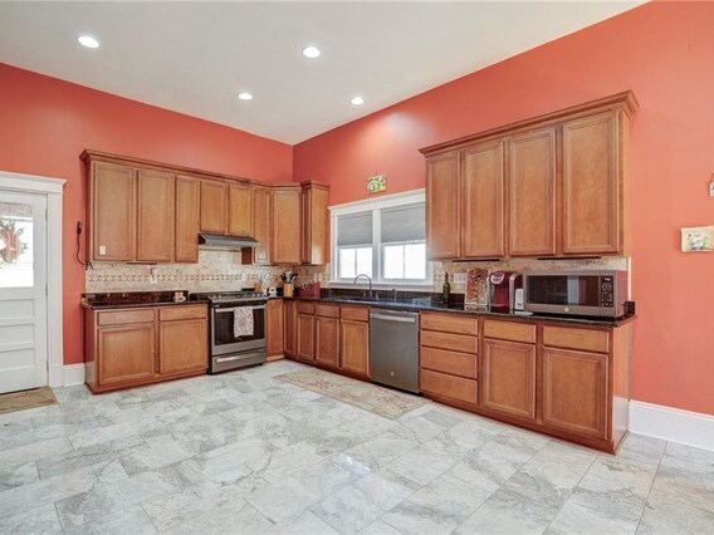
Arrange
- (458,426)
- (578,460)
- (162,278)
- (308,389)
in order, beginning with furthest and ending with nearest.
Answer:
1. (162,278)
2. (308,389)
3. (458,426)
4. (578,460)

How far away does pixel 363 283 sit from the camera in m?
5.41

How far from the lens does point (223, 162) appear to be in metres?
5.64

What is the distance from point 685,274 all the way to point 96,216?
560cm

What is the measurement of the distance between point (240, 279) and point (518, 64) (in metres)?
4.46

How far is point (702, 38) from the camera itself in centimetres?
300

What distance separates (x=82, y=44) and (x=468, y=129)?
156 inches

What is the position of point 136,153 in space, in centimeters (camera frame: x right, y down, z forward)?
(-280, -144, 478)

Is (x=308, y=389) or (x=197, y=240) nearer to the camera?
(x=308, y=389)

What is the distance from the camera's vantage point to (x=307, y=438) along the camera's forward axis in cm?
301

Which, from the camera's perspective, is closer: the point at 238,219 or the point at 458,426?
the point at 458,426

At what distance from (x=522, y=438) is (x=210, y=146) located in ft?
17.1

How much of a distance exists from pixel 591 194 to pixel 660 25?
1.45m

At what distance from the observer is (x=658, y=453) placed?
2873mm

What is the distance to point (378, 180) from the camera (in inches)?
204

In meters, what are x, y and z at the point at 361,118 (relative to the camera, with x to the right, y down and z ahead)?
(0.05, -2.10, 5.44)

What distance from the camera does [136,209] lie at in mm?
4471

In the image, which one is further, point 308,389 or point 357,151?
point 357,151

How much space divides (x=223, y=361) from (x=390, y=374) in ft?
7.02

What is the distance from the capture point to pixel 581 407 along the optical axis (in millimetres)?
2950

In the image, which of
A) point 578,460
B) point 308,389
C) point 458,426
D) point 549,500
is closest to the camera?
point 549,500

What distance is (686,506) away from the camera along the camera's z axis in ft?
7.37

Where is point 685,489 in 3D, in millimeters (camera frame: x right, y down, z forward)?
(1992, 1347, 2418)
